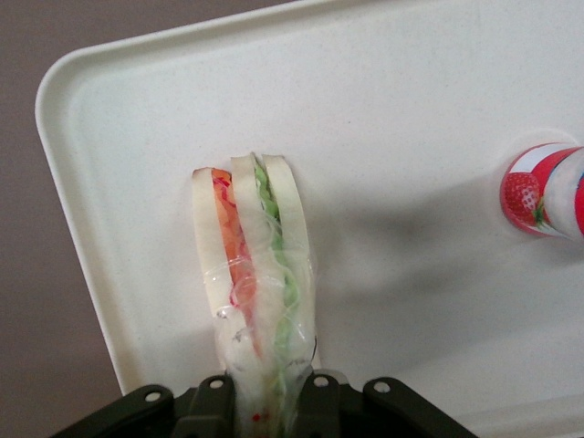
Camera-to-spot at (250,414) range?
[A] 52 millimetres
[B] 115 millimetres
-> B
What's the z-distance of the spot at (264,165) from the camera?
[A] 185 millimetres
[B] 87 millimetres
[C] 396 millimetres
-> A
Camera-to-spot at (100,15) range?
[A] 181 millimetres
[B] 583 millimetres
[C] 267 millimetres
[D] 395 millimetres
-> A
